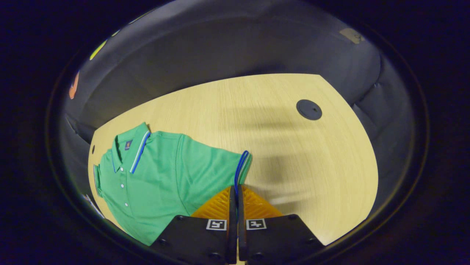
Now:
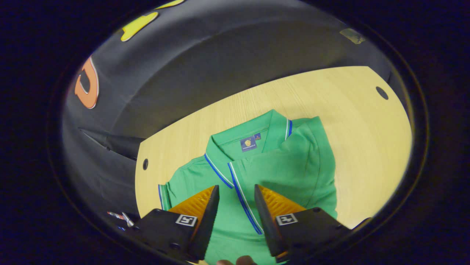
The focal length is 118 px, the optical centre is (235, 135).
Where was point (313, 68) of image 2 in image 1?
[211, 78]
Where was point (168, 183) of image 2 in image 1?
[99, 165]
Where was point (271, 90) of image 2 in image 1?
[158, 102]
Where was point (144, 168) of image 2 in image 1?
[92, 153]
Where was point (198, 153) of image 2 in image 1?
[111, 146]
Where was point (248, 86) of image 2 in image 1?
[150, 97]
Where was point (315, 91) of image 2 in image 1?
[186, 105]
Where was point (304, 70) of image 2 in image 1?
[198, 81]
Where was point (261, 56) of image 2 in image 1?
[153, 73]
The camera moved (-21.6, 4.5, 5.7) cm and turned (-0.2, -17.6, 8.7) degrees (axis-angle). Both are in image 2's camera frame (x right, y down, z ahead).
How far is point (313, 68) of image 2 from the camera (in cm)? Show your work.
Same point in image 1: (211, 78)
Lens distortion: too large to triangulate
Depth by eye ≈ 21.7 cm
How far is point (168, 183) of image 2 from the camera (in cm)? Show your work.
Same point in image 1: (99, 165)
Lens distortion: too large to triangulate
Depth by eye ≈ 24.8 cm
